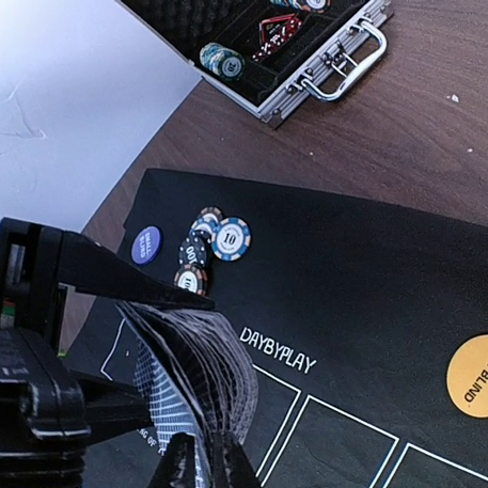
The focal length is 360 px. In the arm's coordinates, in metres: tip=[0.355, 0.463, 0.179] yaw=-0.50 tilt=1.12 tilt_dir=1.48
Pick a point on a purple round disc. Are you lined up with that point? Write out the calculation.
Purple round disc: pixel (147, 240)
Spot straight below the gripper: (202, 447)
Offset right in the image ≈ -0.198 m
Offset up in the image ≈ 0.234 m
Image right, in the arm's axes = (cos(yaw), sin(yaw)) = (cos(-0.50), sin(-0.50)) = (0.878, -0.479)
Image up, in the arm's axes = (-sin(yaw), cos(yaw)) = (0.479, 0.878)
Move = offset right × image right + offset up × image up = -0.198 × (0.878, -0.479) + 0.234 × (0.479, 0.878) = (-0.062, 0.300) m
Goal = tip + move = (0.355, 0.463) + (-0.062, 0.300) = (0.293, 0.763) m
Length of the move = √((-0.062)² + 0.300²) = 0.306 m
Lined up (within 0.02 m)? 0.306 ≥ 0.02, so no
